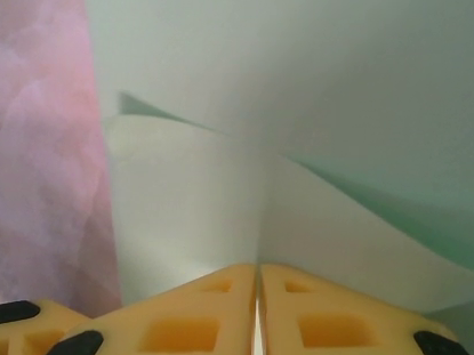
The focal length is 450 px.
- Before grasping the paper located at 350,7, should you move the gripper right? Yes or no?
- yes
